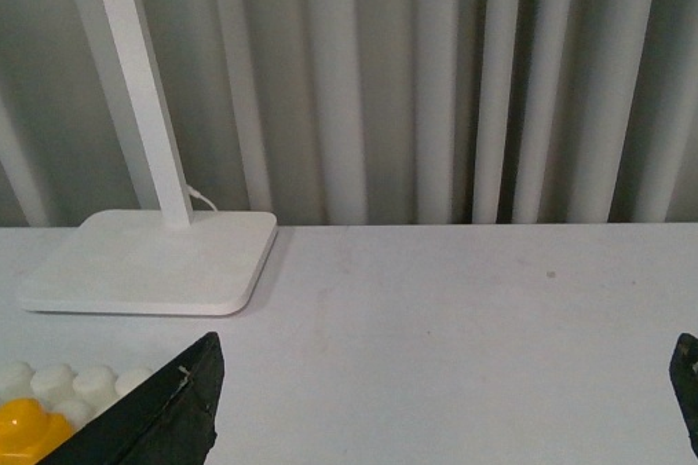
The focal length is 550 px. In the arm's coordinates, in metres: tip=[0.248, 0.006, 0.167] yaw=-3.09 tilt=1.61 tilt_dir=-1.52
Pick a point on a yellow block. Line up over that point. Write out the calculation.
Yellow block: at (3, 435)
Where the gripper would land: below the picture
Gap right in the picture ≈ -0.227 m
Gap up in the picture ≈ 0.130 m
Picture right, in the arm's axes = (cos(yaw), sin(yaw)) = (cos(-3.09), sin(-3.09)) = (-0.999, -0.052)
Picture up, in the arm's axes = (-sin(yaw), cos(yaw)) = (0.052, -0.999)
Move = gap right × picture right + gap up × picture up = -0.227 × (-0.999, -0.052) + 0.130 × (0.052, -0.999) = (0.234, -0.118) m
Target = tip + move = (0.248, 0.006) + (0.234, -0.118) = (0.482, -0.112) m
Length of the move = √(0.234² + (-0.118)²) = 0.262 m
Lined up before the move (within 0.02 m)? 0.262 ≥ 0.02, so no
